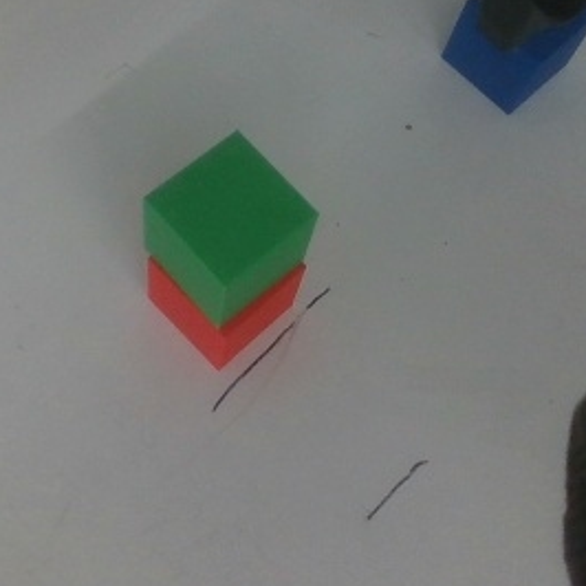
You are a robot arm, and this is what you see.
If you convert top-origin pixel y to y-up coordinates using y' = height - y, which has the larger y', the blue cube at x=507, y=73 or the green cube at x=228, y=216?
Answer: The blue cube.
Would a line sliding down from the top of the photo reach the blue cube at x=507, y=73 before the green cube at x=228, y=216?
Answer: Yes.
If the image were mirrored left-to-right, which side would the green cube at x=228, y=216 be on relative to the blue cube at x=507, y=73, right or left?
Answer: Right.
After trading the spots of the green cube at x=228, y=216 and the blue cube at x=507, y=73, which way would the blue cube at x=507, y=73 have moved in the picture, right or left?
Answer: Left.
